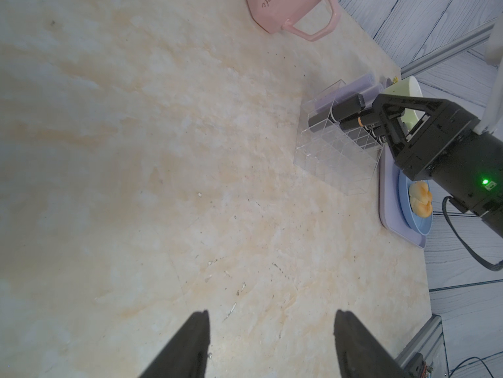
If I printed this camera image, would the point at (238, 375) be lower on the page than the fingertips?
yes
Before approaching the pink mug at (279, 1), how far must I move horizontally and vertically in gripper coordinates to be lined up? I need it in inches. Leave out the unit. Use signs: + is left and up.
(-0.6, 6.2)
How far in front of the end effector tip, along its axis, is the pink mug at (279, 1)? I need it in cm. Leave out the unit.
26.7
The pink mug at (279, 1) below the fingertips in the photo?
no
